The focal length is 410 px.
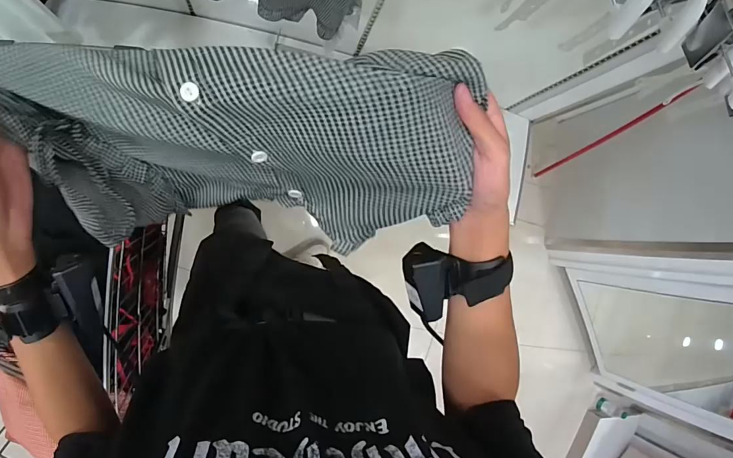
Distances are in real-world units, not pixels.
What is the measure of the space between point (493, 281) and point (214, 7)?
1204 millimetres

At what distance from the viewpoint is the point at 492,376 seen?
0.356 meters

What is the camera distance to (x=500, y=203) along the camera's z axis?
0.307 m

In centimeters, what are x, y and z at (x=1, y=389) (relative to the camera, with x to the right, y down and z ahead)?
(-55.9, 28.9, 40.9)

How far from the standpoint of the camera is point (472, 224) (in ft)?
1.064

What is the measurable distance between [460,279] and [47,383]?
0.367 m

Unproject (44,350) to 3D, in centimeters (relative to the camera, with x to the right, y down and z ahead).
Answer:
(-25.1, 10.9, 23.9)

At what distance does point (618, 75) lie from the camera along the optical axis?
0.901 m

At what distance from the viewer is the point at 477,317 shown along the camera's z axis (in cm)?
35.8

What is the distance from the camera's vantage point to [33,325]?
0.761 ft

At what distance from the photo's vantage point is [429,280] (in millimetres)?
342

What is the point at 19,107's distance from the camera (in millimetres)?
231

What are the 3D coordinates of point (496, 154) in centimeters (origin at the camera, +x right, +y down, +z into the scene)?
(9.5, -5.1, 27.8)

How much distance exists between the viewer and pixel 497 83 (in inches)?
48.98
